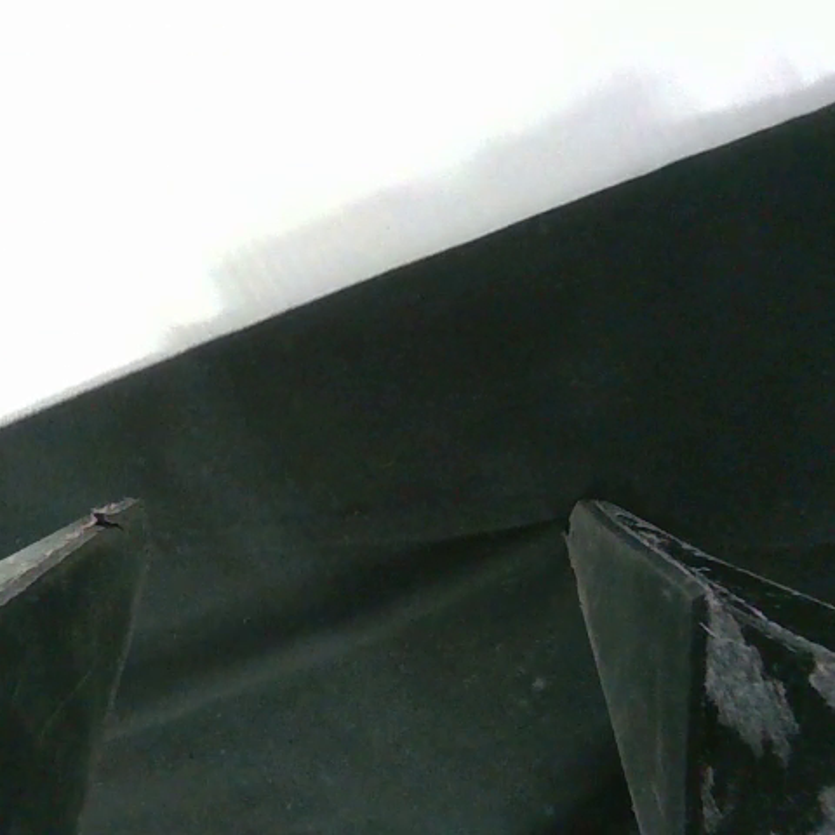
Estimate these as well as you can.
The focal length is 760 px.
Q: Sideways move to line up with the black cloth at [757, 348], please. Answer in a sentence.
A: I'd say 7.1 centimeters right.
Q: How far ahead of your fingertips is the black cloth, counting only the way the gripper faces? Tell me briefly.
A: Something like 1.4 centimeters.
